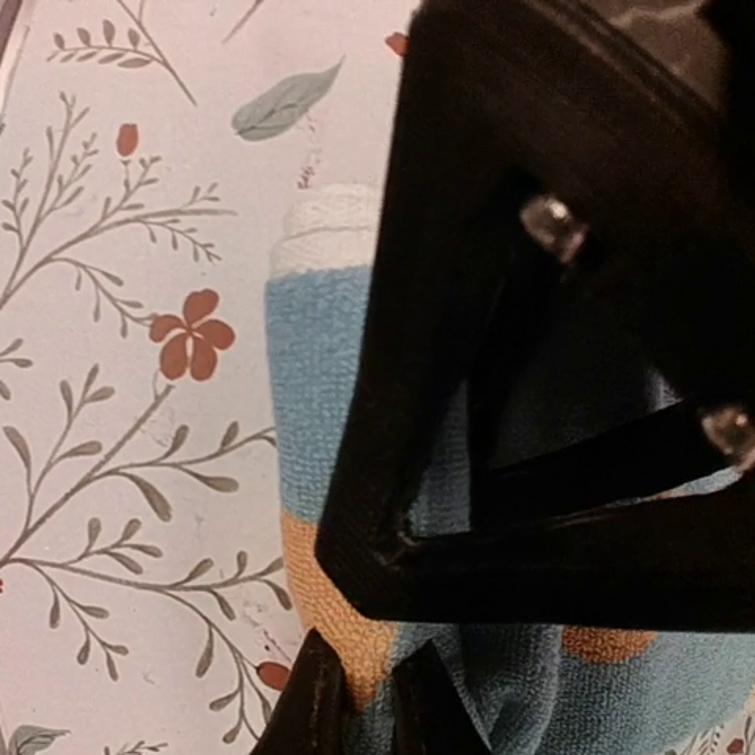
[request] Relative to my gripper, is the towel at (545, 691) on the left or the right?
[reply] right
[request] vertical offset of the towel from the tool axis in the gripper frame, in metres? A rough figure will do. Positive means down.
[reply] 0.02
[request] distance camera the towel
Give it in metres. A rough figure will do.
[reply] 0.10
